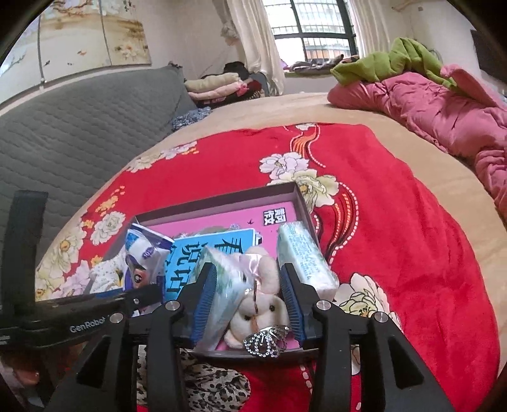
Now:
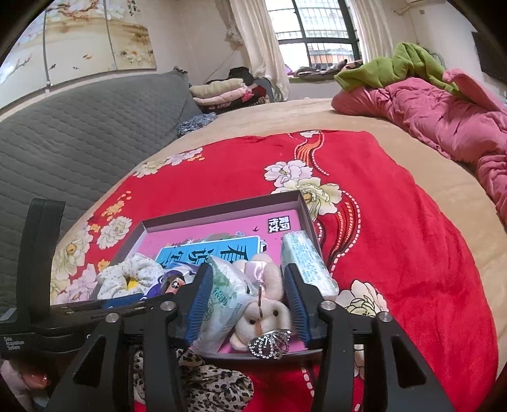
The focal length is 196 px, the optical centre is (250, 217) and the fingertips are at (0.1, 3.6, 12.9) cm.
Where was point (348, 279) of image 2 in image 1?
[347, 272]
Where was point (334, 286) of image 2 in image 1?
[334, 279]
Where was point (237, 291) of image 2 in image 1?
[232, 285]
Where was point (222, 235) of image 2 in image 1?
[216, 228]
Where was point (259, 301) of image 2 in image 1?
[255, 295]
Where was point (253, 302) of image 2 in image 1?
[247, 297]
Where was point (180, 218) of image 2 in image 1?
[174, 212]
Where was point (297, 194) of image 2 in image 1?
[293, 186]
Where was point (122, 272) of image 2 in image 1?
[115, 267]
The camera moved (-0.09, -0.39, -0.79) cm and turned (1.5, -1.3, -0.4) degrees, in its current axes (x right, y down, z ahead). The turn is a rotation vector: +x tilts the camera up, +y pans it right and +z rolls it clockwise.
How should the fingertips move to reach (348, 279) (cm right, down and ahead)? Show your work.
Same point in image 1: (347, 272)
Lens distortion: too large to triangulate
Estimated depth ≈ 17.3 cm
Right of the camera ≈ 9.9 cm
Down from the camera ≈ 6.2 cm
From the fingertips = (right, down, depth) - fingertips = (9.9, 6.2, 17.3) - (0.1, 3.6, 12.9) = (9.8, 2.6, 4.4) cm
If I closed now, would that point be between the fingertips? no
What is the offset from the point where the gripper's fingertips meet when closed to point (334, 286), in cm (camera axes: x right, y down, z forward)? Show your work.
Same point in image 1: (334, 279)
Lens distortion: too large to triangulate
Estimated depth ≈ 12.1 cm
Right of the camera ≈ 5.9 cm
Down from the camera ≈ 4.8 cm
From the fingertips = (right, down, depth) - fingertips = (5.9, 4.8, 12.1) - (0.1, 3.6, 12.9) = (5.8, 1.2, -0.8) cm
If I closed now, would that point be between the fingertips? no
